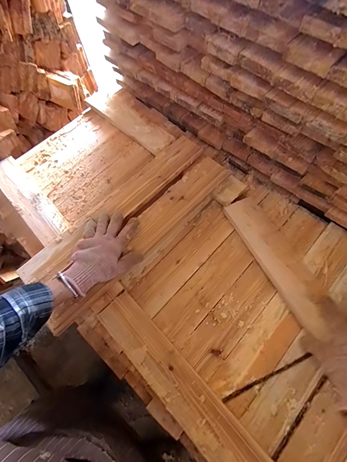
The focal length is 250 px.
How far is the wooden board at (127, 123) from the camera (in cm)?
71.4
